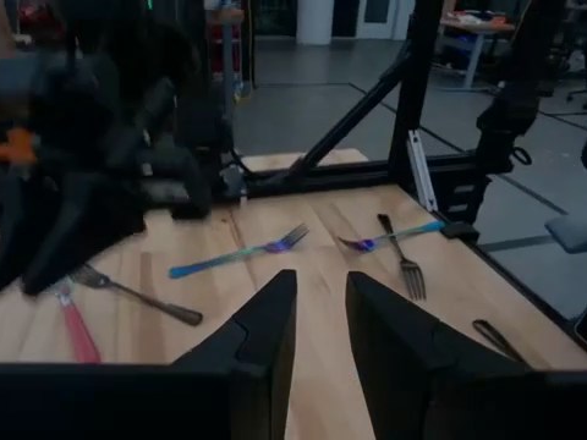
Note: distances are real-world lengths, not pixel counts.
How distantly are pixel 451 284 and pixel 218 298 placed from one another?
30.8 cm

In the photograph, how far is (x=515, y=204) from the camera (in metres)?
2.55

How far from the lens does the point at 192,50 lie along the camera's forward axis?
344mm

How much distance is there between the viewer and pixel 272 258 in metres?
0.56

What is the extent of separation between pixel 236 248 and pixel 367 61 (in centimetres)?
556.1

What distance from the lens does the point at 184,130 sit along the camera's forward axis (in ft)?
1.93

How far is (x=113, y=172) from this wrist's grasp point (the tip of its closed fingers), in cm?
18.5

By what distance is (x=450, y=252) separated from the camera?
592mm

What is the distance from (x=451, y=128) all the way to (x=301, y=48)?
3.11 m

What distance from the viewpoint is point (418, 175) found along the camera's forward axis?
0.73m

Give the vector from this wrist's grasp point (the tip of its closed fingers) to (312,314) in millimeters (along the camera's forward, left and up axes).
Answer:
(361, -13, -93)

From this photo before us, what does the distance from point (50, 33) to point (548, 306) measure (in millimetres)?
2795

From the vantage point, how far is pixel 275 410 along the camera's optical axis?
6.7 cm

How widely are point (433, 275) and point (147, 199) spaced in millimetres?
415

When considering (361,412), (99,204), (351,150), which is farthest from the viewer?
(351,150)

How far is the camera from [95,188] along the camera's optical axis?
23.9 cm

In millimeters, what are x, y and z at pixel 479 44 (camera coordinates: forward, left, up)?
(4820, -2275, 2141)

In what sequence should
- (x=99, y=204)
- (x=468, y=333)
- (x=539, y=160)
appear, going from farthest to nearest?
1. (x=539, y=160)
2. (x=468, y=333)
3. (x=99, y=204)

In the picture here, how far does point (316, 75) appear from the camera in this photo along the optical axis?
4952 mm

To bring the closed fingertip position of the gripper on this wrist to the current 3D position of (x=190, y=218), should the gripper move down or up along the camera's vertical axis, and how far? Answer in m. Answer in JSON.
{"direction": "up", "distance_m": 0.021}

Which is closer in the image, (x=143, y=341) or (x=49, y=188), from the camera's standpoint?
(x=49, y=188)

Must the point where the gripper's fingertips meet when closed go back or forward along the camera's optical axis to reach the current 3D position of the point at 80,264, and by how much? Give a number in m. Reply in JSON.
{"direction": "forward", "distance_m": 0.132}

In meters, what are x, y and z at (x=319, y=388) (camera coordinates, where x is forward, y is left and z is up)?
(0.385, -0.026, -0.165)

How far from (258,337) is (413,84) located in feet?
2.33

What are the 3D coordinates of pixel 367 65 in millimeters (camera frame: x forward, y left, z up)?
(5378, -1003, 2098)

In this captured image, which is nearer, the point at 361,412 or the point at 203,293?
the point at 361,412
